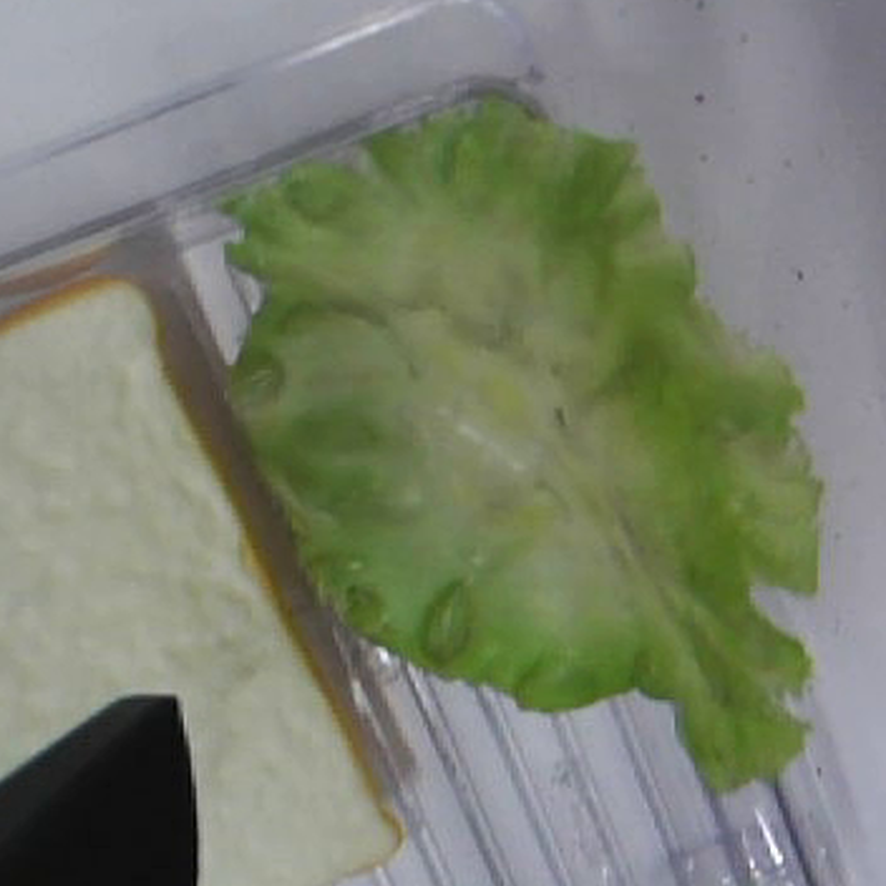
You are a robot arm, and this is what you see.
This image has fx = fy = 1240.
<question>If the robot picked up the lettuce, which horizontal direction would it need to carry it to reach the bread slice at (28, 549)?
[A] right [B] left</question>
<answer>[B] left</answer>
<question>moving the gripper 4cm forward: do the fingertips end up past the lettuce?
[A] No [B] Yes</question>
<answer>[A] No</answer>
